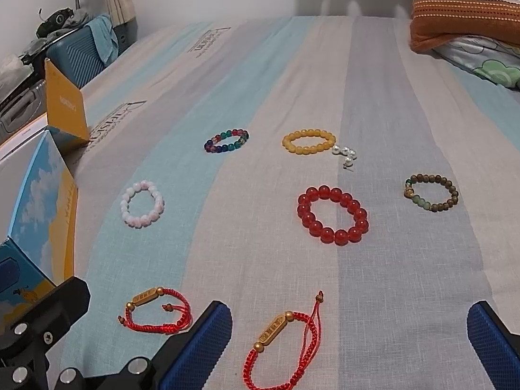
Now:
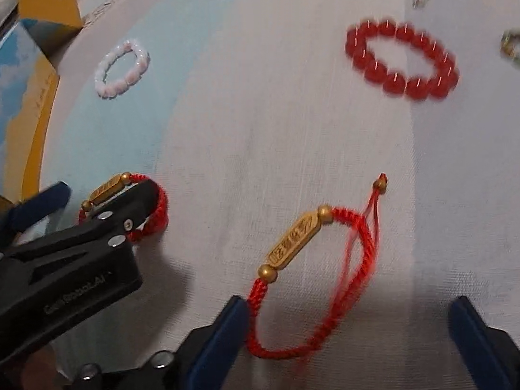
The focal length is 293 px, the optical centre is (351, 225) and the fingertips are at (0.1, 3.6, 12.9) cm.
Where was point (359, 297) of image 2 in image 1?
[311, 359]
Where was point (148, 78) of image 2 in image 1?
[164, 217]
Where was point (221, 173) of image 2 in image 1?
[227, 292]
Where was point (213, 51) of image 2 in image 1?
[211, 204]
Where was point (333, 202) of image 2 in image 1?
[293, 309]
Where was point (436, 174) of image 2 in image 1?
[352, 289]
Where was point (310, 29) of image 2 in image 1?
[274, 192]
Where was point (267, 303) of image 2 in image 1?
[258, 364]
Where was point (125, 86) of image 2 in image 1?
[149, 221]
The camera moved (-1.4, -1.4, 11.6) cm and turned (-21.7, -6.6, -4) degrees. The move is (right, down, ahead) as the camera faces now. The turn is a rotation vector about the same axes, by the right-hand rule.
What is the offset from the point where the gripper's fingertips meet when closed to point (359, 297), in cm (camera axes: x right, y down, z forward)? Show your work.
Match in image 1: (311, 359)
Lens distortion: too large to triangulate
Depth ≈ 12.7 cm
Right of the camera = (x - centre x) · depth / focal length = (359 - 351) · 12.7 / 293 = 0.3 cm
Down from the camera = (y - centre y) · depth / focal length = (297 - 225) · 12.7 / 293 = 3.1 cm
From the fingertips = (right, down, depth) - fingertips = (0.3, 3.1, 12.7) - (0.1, 3.6, 12.9) = (0.2, -0.5, -0.2) cm
Is that point where the fingertips would close? yes
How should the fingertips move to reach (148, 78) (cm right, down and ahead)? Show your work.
Match in image 1: (164, 217)
Lens distortion: too large to triangulate
Depth ≈ 17.4 cm
Right of the camera ≈ -16.7 cm
Down from the camera ≈ -12.0 cm
From the fingertips = (right, down, depth) - fingertips = (-16.7, -12.0, 17.4) - (0.1, 3.6, 12.9) = (-16.8, -15.6, 4.5) cm
Is that point where the fingertips would close? no
